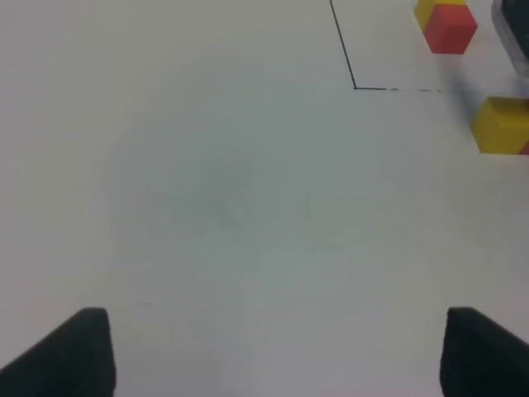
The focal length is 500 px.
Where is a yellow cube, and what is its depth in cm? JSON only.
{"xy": [501, 123], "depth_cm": 47.8}
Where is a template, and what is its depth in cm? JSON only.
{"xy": [387, 50], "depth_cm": 58.8}
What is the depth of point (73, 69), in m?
0.504
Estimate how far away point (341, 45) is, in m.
0.583
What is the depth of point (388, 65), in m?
0.571
